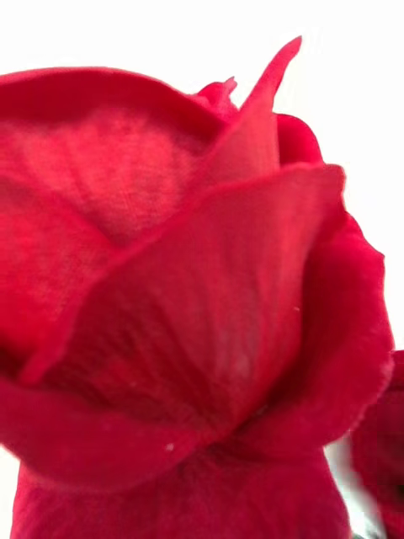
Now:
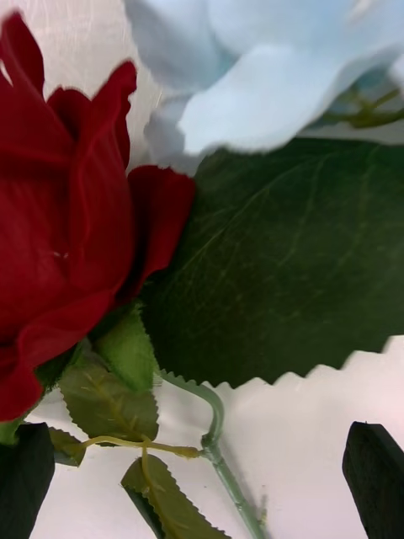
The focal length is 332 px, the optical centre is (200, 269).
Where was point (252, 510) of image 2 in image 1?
out of view
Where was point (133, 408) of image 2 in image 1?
out of view
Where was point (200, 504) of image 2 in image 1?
out of view
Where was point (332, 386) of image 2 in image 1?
out of view
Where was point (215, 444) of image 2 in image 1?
out of view
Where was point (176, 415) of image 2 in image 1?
out of view
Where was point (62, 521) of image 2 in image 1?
out of view
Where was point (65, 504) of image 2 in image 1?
out of view
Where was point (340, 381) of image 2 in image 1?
out of view
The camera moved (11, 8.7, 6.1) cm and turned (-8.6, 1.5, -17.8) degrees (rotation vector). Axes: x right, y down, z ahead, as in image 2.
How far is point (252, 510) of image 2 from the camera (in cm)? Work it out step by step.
In image 1: out of view, so can't triangulate
Estimated depth ≈ 15.9 cm
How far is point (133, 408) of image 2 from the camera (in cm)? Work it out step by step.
In image 1: out of view, so can't triangulate
Estimated depth ≈ 13.6 cm
